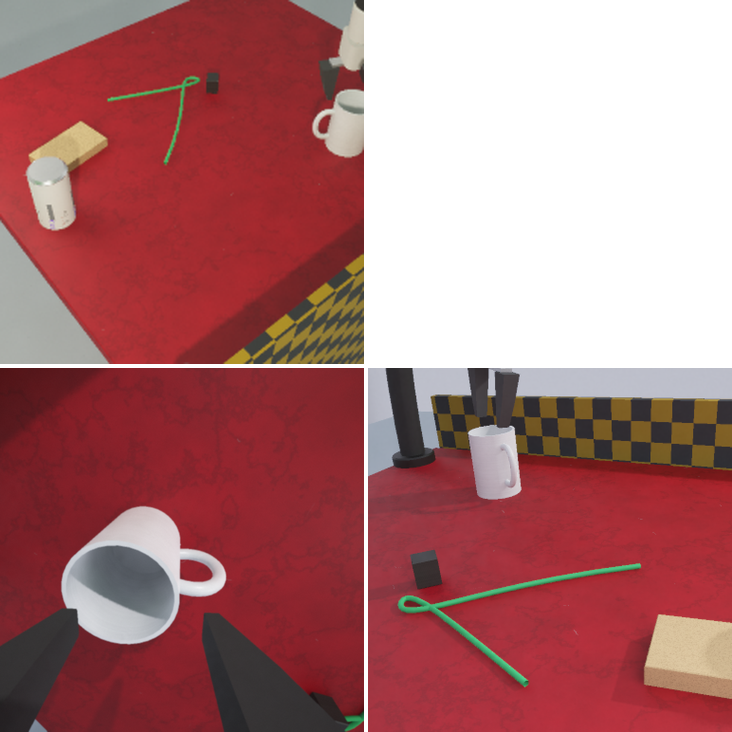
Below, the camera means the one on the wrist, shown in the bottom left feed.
<question>How far are the spot at 106,514 and the spot at 280,561 from each other, in mm?</question>
<answer>189</answer>
<question>Depth to the mug at 132,580, please. Measure in mm.</question>
<answer>231</answer>
<question>Give the depth of the spot at 144,727 relative to the camera. Measure in mm.</question>
<answer>353</answer>
